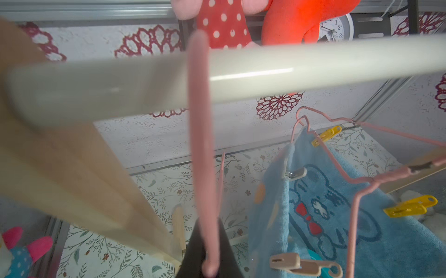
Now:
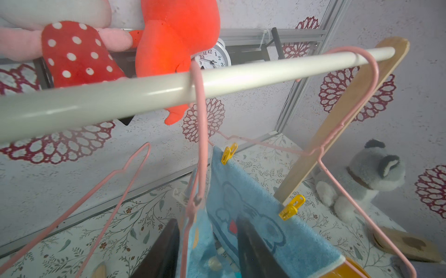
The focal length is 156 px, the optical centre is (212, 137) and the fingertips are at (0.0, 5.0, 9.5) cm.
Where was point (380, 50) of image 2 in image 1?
out of view
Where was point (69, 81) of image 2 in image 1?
[216, 42]
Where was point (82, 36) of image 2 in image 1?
out of view
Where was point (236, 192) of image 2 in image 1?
[322, 177]
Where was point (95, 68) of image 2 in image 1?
[237, 30]
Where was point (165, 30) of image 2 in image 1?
out of view
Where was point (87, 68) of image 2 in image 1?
[231, 30]
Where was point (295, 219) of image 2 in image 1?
[411, 219]
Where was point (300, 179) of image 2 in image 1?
[414, 181]
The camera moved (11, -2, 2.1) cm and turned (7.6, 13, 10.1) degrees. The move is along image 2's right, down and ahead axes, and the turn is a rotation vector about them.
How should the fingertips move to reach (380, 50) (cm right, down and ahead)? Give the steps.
Same point in image 1: out of view, so can't triangulate
Depth by eye ≈ 14.8 cm
Right of the camera ≈ 16.1 cm
Down from the camera ≈ -7.8 cm
From the fingertips = (right, down, depth) − fingertips = (16.1, -7.8, 14.8) − (0.0, 5.0, 9.5) = (16.1, -12.8, 5.3) cm
Is that point where the fingertips would close? no
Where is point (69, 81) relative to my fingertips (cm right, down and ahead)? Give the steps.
Same point in image 1: (216, 42)
Lens distortion: small
Without the rotation = (216, 42) rotated by (-7.6, -13, -10.1) degrees = (167, 70)
Shift in x = 167 − 69 = 98 px
Pixels from centre = 167 − 212 = -45 px
Depth = (focal length × move right − pixels from centre × move ahead) ÷ shift = (156 × 11 − (-45) × 2.1) ÷ 98 = (1716 − (-94.5)) ÷ 98 = 1810.5 ÷ 98 = 18.5 cm
Right of the camera ≈ -17.0 cm
Down from the camera ≈ -6.3 cm
From the fingertips = (right, down, depth) − fingertips = (-17.0, -6.3, 18.5) − (0.0, 5.0, 9.5) = (-17.0, -11.3, 9.0) cm
Is that point where the fingertips would close? no
